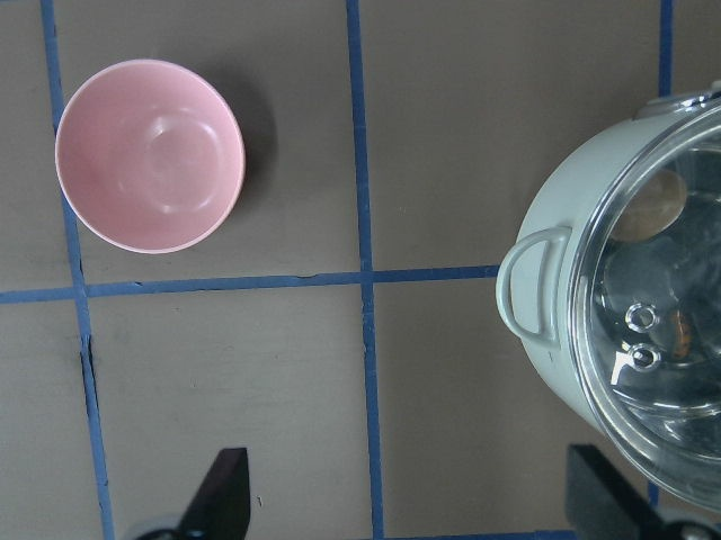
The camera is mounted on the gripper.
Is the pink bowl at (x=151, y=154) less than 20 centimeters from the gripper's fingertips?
No.
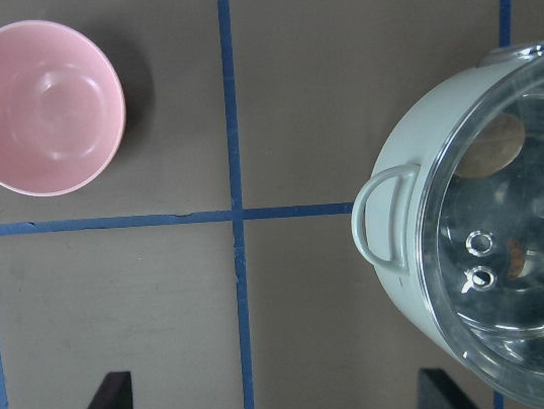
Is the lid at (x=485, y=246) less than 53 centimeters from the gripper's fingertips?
Yes.
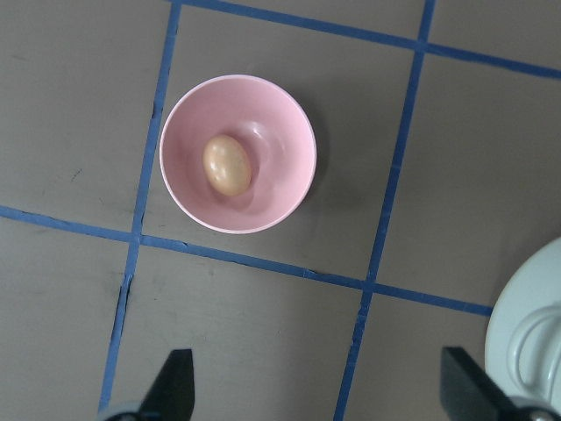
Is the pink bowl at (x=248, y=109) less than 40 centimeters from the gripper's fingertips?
Yes.
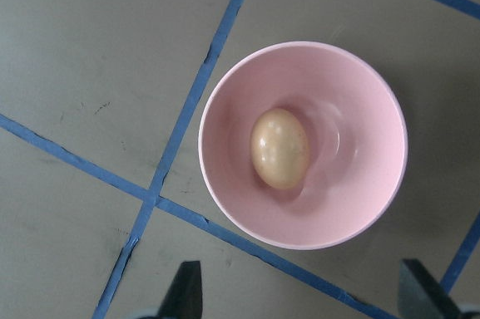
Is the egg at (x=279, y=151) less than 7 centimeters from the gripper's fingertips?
No.
